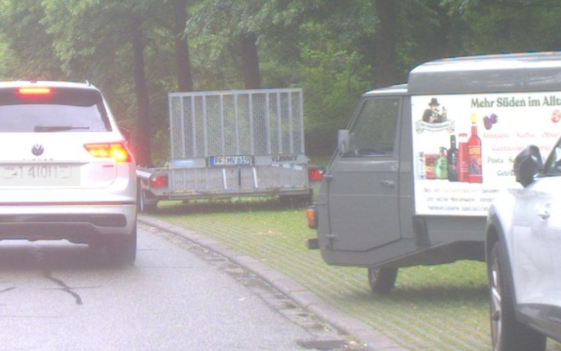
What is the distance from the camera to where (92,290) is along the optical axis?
17.8 metres

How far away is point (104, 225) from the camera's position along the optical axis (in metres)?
19.3

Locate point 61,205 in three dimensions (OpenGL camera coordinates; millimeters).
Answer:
(-1826, -252, -19228)

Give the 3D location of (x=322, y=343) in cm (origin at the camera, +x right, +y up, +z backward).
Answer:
(26, -102, -1422)

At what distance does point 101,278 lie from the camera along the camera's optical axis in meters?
18.9

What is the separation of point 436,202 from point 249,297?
7.19ft

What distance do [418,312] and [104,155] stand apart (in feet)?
14.8

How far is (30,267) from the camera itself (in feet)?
65.1

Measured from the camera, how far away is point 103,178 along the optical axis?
19.4 meters

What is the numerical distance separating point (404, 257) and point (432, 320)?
1.14m

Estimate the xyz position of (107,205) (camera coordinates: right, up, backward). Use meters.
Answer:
(-1.45, -0.25, -19.32)

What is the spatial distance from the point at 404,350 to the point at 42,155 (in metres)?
6.61

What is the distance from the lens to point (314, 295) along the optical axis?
1716cm

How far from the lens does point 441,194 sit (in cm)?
1574

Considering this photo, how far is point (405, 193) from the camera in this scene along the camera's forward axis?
632 inches

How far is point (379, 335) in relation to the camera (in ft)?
46.5
